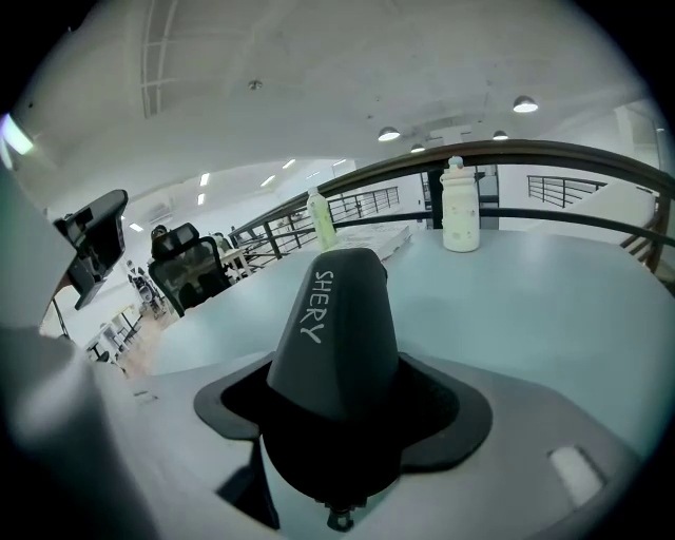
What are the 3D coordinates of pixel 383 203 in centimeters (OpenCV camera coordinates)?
(180.8, -274.7, 585.4)

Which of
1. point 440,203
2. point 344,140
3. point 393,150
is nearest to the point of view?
point 440,203

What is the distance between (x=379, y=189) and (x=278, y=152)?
13.905 ft

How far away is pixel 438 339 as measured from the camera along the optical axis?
0.147 m

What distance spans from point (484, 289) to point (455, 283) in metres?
0.046

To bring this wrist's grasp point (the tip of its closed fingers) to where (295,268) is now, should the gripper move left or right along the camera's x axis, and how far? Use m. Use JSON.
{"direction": "left", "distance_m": 0.124}

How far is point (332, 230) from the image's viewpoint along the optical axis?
1.593 feet

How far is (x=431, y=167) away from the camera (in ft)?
1.456

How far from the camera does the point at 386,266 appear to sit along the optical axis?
0.333 metres

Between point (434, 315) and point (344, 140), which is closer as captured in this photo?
point (434, 315)

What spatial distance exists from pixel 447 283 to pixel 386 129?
4.197 m

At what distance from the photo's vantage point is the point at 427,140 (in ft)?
13.551

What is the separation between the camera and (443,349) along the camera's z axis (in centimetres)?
13.3

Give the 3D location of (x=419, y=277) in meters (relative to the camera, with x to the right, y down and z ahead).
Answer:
(0.142, 0.009, 0.259)

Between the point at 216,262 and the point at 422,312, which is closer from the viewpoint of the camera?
the point at 422,312

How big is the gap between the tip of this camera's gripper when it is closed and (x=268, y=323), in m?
0.200

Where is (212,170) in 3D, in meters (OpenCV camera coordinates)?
(-2.121, -1.740, 2.014)

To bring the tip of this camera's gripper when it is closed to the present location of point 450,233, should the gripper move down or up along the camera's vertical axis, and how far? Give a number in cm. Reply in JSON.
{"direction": "up", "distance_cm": 13.5}

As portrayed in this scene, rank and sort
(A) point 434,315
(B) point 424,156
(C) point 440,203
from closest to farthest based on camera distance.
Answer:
(A) point 434,315
(B) point 424,156
(C) point 440,203

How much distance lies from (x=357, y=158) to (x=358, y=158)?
0.035 meters

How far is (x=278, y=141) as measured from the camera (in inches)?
102.64

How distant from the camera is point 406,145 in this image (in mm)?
4728

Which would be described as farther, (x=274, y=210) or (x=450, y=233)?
(x=274, y=210)

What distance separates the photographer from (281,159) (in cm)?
286.6

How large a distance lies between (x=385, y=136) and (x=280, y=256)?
142.92 inches

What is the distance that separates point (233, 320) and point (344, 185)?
67.6 centimetres

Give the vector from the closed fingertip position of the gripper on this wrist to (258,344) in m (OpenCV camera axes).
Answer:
(-0.114, 0.058, 0.112)
